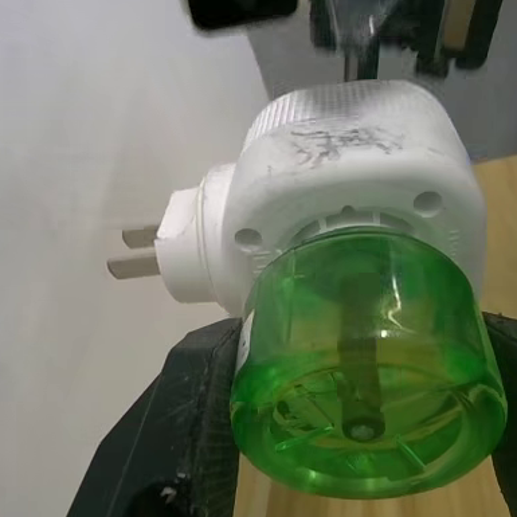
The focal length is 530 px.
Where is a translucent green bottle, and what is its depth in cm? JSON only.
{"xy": [367, 394], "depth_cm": 7.5}
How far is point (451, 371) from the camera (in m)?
0.072
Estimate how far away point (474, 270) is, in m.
0.103
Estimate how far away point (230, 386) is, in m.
0.080
